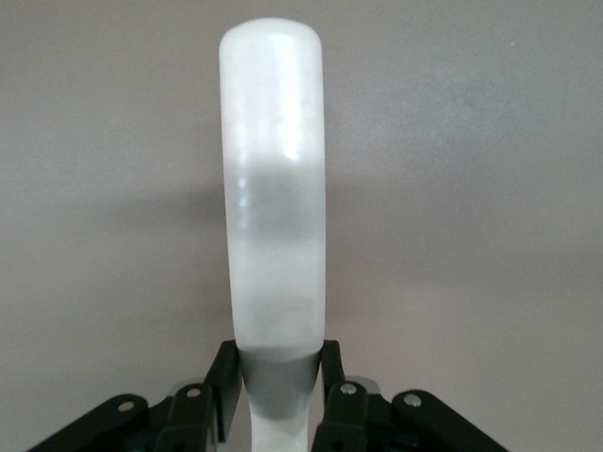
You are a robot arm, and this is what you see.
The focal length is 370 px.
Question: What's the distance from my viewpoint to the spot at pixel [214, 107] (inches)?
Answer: About 10.7 inches.

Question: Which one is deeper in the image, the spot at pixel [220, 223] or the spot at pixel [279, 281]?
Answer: The spot at pixel [220, 223].

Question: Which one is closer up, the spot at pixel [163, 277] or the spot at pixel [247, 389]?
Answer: The spot at pixel [247, 389].

